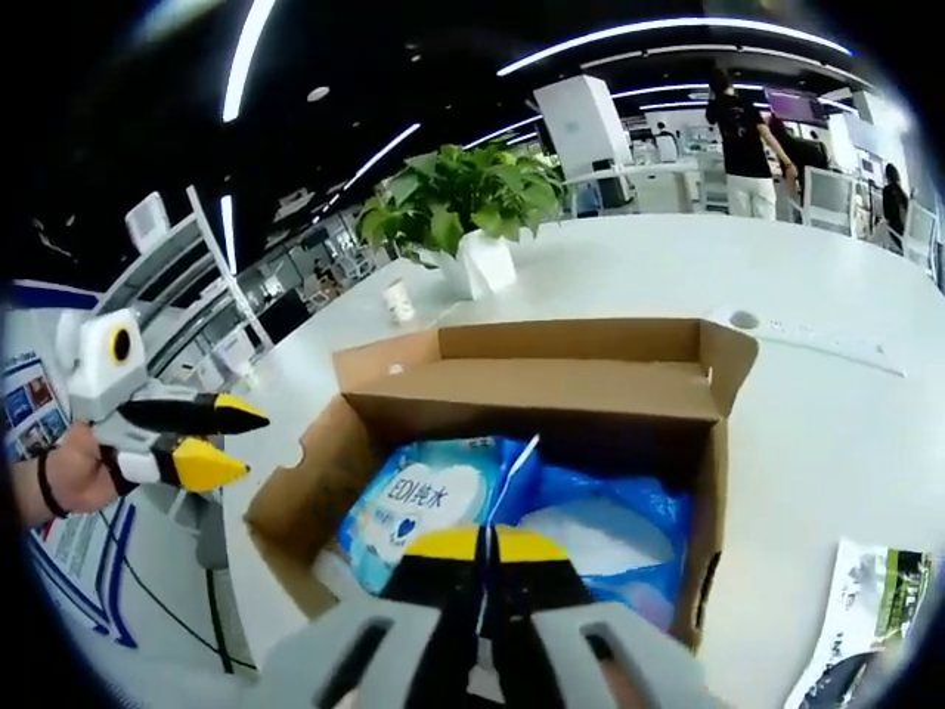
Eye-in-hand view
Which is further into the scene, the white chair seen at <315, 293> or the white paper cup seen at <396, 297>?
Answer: The white chair
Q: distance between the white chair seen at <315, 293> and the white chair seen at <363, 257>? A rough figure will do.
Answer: 1074mm
